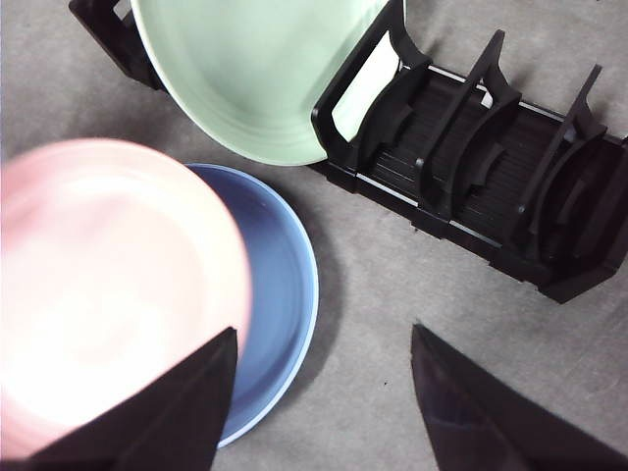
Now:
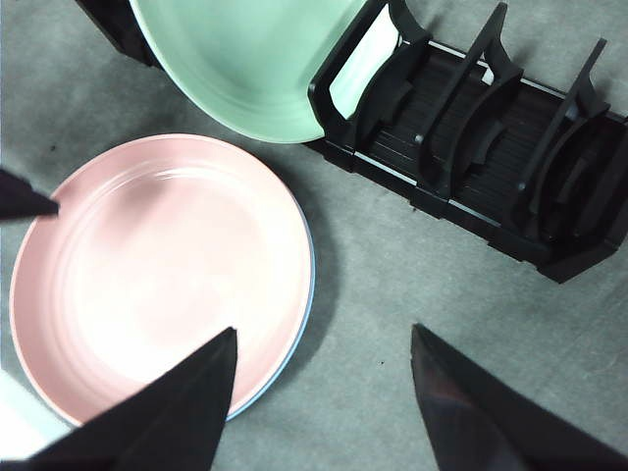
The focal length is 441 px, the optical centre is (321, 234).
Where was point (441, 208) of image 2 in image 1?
[442, 229]
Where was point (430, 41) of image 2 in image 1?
[430, 66]
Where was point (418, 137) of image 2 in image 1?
[419, 161]
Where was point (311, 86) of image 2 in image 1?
[314, 111]
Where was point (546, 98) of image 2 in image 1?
[544, 121]
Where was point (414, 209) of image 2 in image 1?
[416, 229]
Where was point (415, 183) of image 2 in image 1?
[416, 204]
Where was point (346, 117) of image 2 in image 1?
[348, 140]
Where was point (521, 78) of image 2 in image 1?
[519, 102]
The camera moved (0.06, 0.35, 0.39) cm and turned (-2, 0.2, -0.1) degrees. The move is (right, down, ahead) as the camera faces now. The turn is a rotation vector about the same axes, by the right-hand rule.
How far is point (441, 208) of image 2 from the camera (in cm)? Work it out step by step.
Same point in image 1: (442, 229)
Lens distortion: small
With the camera's turn undone = (442, 229) rotated by (2, -0.2, 0.1) degrees = (440, 214)
Parallax in y = 214 − 208 = 6 px, too small to triangulate
Estimated depth ≈ 29.5 cm
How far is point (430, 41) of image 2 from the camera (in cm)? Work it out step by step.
Same point in image 1: (430, 66)
Lens distortion: small
With the camera's turn undone = (430, 66) rotated by (2, -0.2, 0.1) degrees = (430, 48)
Parallax in y = 48 − 41 = 7 px, too small to triangulate
Estimated depth ≈ 32.5 cm
